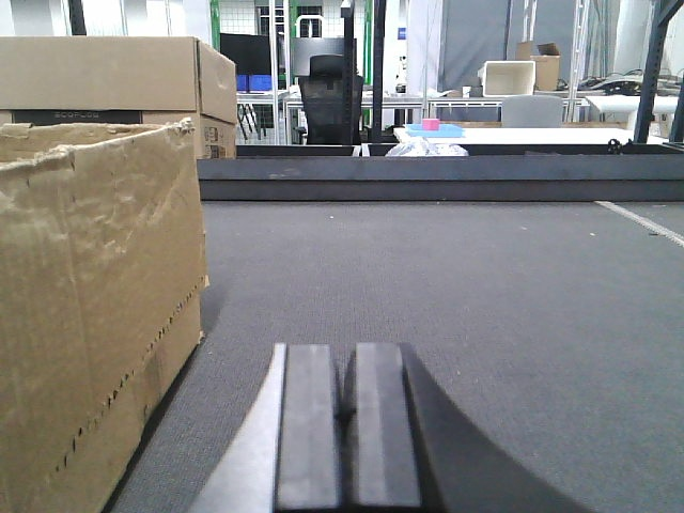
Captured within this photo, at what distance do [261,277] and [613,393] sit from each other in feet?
1.088

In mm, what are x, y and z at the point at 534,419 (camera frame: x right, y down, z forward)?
(132, 124, 367)

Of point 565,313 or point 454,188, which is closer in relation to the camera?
point 565,313

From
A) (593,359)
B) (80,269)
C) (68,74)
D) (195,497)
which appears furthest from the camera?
(68,74)

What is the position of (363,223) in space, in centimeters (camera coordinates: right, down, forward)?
(3.4, -2.5, 84.0)

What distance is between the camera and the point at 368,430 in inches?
3.43

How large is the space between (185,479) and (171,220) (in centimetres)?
20.2

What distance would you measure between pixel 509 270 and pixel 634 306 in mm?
141

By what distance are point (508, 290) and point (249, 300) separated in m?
0.289

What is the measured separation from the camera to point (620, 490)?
0.977 ft

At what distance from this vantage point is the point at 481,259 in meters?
0.685

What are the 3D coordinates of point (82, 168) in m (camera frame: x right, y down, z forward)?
(-0.130, -0.036, 0.265)

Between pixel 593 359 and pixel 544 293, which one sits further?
pixel 544 293

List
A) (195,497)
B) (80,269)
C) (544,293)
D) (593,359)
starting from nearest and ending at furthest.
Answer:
(80,269), (195,497), (593,359), (544,293)

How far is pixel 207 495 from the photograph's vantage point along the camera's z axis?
0.244 feet

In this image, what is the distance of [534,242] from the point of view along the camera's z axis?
755 millimetres

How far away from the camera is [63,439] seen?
25.0cm

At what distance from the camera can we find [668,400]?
386 millimetres

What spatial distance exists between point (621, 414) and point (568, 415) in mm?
37

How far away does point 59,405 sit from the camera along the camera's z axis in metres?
0.244

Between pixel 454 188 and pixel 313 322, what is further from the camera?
pixel 454 188

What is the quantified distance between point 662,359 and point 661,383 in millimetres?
43

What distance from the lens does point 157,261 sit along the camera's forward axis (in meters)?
0.388
